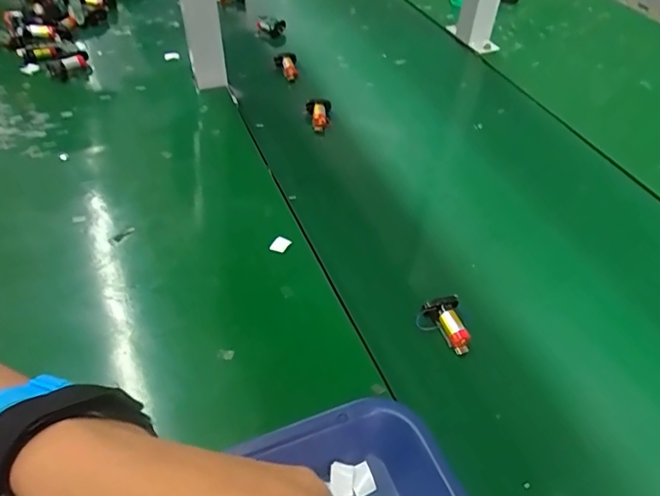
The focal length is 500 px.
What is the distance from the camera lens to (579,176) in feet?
1.98

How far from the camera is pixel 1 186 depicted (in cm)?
52.1

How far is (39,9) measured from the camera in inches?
31.00

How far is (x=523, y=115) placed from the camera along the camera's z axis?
67.3 cm

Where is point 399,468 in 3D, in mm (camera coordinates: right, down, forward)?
(47, 150, 343)

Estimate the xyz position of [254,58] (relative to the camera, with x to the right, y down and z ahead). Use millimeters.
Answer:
(-119, -299, 797)

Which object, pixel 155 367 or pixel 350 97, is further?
pixel 350 97

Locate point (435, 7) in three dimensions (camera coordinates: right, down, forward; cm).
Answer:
(19.4, -44.2, 92.8)

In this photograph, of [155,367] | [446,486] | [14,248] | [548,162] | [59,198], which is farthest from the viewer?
[548,162]

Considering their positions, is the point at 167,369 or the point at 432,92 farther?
the point at 432,92

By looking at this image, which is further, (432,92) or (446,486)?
(432,92)

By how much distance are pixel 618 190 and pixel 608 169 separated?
1.06 inches

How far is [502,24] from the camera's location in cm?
89.7

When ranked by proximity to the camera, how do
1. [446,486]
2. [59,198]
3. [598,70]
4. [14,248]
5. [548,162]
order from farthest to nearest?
[598,70] → [548,162] → [59,198] → [14,248] → [446,486]

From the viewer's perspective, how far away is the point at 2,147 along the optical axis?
1.876ft

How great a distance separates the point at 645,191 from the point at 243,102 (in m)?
0.50

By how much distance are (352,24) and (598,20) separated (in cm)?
43.4

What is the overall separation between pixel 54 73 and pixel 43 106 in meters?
0.08

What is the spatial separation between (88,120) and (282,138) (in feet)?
0.78

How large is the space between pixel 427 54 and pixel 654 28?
395mm

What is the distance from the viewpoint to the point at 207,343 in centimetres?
43.0

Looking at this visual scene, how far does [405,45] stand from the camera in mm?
833

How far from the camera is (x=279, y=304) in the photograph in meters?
0.46
